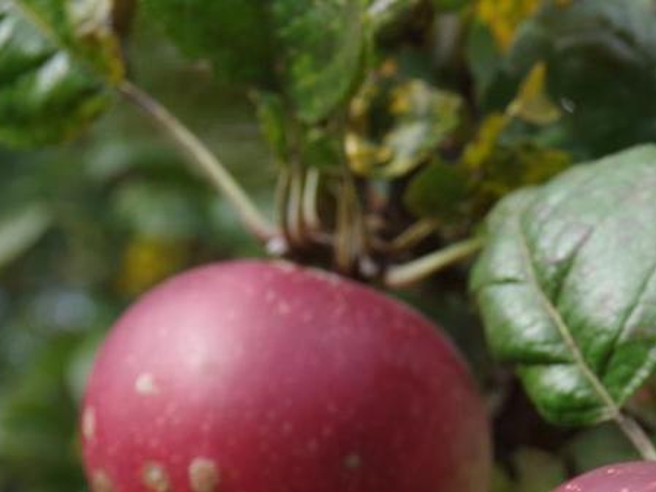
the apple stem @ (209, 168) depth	0.44 m.
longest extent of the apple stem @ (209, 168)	0.04 m.
